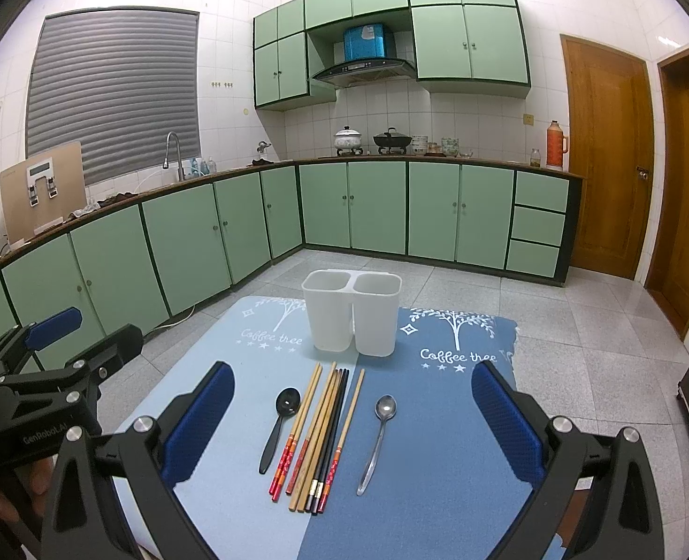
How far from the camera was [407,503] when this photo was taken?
235mm

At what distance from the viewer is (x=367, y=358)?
46.8cm

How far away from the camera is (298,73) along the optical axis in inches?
78.03

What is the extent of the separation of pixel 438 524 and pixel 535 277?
1.946 m

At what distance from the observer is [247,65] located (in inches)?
82.20

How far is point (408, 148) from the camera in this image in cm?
207.3

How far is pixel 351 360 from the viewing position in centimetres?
46.5

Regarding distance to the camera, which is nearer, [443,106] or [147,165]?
[147,165]

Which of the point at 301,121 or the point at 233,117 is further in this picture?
the point at 301,121

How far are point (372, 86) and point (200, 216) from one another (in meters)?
1.871

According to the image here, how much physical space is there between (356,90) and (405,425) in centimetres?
273.5

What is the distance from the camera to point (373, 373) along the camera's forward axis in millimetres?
433

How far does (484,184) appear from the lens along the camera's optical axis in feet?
5.357

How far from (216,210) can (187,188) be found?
255mm

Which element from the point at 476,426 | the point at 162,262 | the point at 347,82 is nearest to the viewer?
the point at 476,426

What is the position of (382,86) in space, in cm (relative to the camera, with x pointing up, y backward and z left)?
(172.9, -212.8, -32.1)

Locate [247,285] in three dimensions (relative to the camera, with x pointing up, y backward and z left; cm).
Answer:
(-3.8, -197.0, 69.3)

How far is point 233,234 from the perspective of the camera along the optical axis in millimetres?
1795

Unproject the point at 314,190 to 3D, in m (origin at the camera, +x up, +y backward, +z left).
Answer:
(0.737, -2.296, 0.252)

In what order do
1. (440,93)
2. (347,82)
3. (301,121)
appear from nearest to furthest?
(440,93)
(347,82)
(301,121)

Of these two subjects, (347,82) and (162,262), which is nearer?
(162,262)

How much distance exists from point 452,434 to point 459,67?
81.52 inches

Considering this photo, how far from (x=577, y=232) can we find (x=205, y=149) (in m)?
3.191
